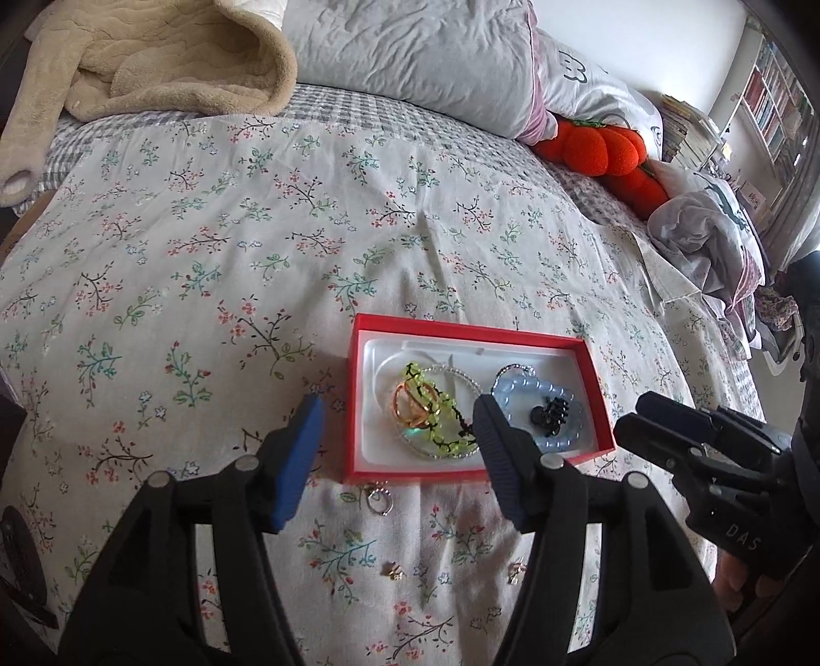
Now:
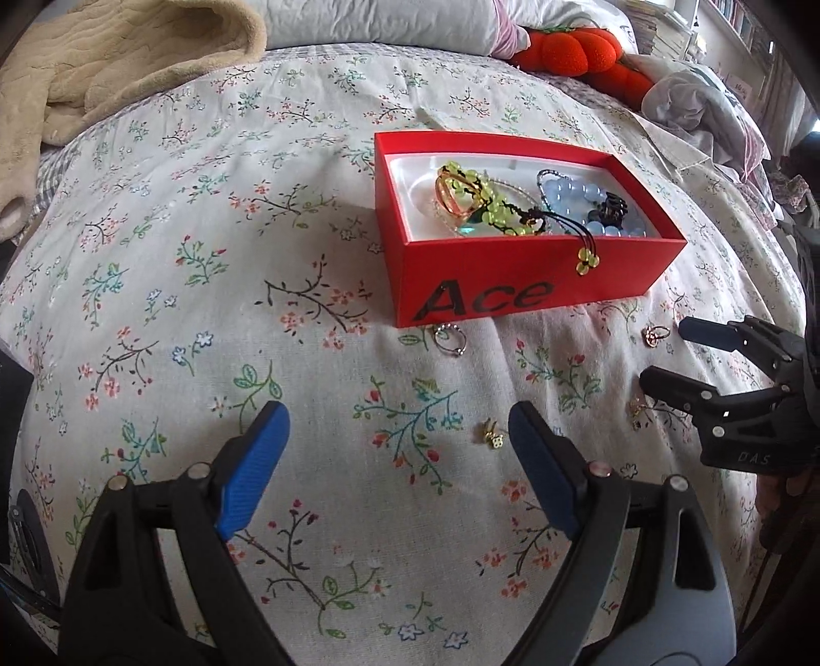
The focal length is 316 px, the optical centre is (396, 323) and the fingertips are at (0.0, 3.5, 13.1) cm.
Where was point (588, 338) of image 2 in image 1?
[492, 515]
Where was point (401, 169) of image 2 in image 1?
[373, 348]
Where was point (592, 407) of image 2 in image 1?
[479, 563]
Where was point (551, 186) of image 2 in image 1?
[505, 386]
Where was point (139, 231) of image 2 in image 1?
[132, 314]
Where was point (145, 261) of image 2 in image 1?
[137, 355]
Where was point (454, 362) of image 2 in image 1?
[378, 520]
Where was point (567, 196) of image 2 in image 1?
[518, 390]
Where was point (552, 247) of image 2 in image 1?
[471, 474]
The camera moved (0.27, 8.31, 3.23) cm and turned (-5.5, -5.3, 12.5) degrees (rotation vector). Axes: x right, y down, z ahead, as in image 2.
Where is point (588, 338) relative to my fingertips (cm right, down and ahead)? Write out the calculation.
Same point in image 1: (492, 515)
Lens distortion: too large to triangulate
Estimated depth ≈ 14.7 cm
Right of the camera ≈ 10.3 cm
Down from the camera ≈ 0.8 cm
Offset = (right, down, depth) - fingertips = (10.3, 0.8, 14.7) - (0.0, 3.5, 13.1) = (10.3, -2.7, 1.6) cm
Between the fingers? no
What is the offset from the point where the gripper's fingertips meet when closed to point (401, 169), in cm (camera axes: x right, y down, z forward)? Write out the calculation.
Same point in image 1: (373, 348)
Lens distortion: too large to triangulate
Estimated depth ≈ 15.7 cm
Right of the camera ≈ 0.3 cm
Down from the camera ≈ -8.3 cm
Offset = (right, down, depth) - fingertips = (0.3, -8.3, 15.7) - (0.0, 3.5, 13.1) = (0.3, -11.8, 2.6) cm
Between the fingers? no
